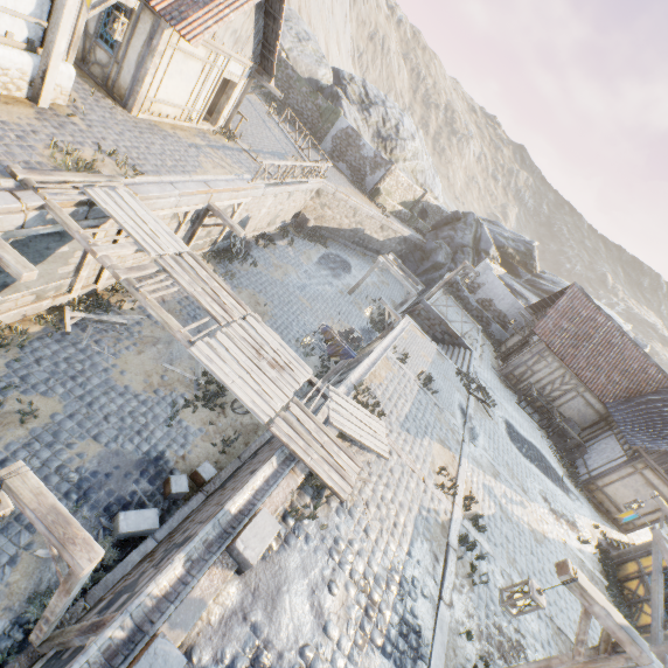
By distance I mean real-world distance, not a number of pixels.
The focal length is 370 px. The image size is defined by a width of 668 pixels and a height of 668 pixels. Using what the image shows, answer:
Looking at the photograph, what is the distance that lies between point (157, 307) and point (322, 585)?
571cm

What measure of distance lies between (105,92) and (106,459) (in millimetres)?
11655

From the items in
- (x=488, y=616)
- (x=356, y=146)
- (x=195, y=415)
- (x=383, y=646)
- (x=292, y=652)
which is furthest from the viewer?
(x=356, y=146)

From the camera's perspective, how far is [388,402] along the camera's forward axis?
1103 cm

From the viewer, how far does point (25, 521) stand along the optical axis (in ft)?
21.2

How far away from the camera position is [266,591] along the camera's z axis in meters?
5.14

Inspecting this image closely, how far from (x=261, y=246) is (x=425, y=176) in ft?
97.9

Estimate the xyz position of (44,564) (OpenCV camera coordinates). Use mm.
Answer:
(-5016, 4008, 6250)

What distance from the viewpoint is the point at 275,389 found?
7.71 m

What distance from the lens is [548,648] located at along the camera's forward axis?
8.36 m

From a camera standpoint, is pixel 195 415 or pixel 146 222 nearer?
pixel 146 222

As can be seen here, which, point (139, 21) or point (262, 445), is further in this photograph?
point (139, 21)

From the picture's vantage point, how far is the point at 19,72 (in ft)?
28.5

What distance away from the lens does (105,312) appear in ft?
34.9

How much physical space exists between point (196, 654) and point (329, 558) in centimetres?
252

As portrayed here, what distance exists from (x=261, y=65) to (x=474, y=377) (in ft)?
54.1

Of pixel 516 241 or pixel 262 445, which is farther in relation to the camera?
pixel 516 241

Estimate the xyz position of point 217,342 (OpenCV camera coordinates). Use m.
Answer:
(-2.36, 0.19, 7.54)

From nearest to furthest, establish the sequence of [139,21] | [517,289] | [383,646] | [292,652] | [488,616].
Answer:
[292,652]
[383,646]
[488,616]
[139,21]
[517,289]

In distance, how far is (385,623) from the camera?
238 inches

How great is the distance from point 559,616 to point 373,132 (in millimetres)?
37944

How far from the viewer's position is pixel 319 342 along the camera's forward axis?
17.4 metres

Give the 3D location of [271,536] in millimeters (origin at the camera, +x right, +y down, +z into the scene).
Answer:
(-907, 2944, 5299)
